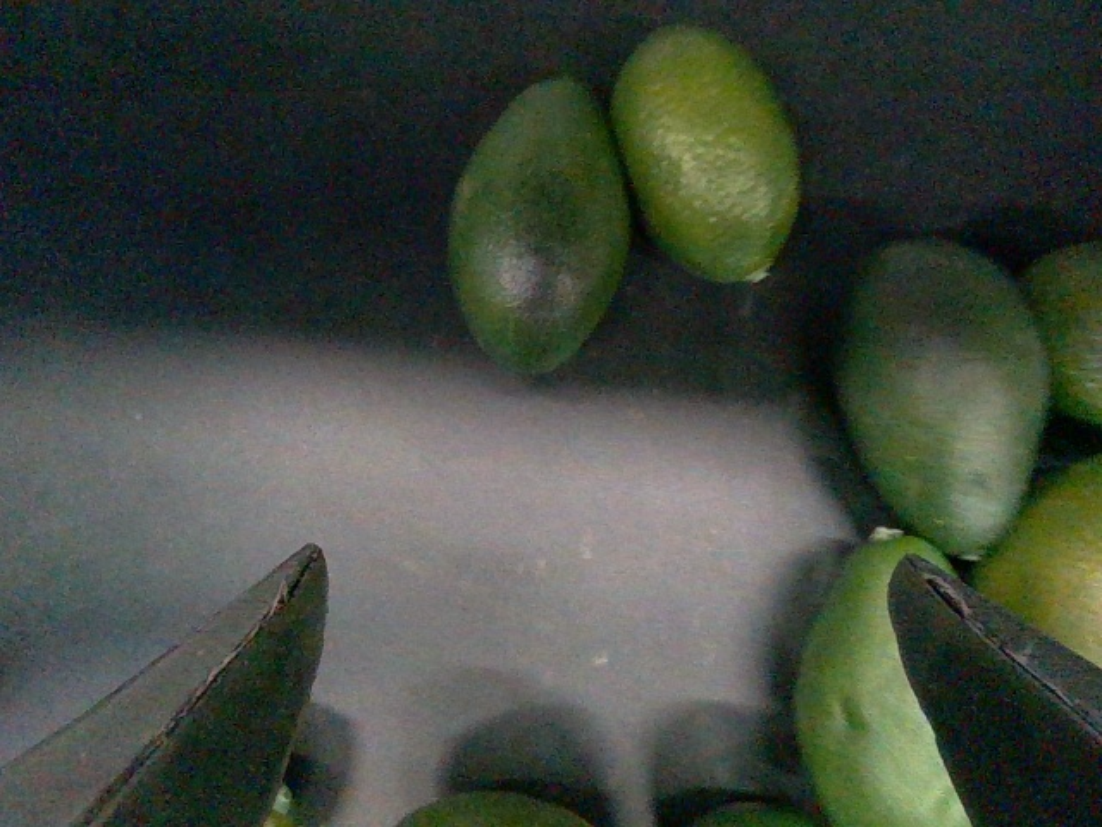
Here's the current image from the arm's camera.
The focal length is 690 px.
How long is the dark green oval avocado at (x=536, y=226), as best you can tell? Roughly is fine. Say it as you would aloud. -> Ten centimetres.
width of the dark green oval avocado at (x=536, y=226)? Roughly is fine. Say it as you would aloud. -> Six centimetres.
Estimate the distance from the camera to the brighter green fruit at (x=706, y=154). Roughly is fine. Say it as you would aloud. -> Twenty-one centimetres.
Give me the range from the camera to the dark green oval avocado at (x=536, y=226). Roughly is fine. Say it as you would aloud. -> Twenty centimetres.
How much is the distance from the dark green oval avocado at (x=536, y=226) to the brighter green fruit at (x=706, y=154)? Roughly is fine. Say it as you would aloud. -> Six centimetres.
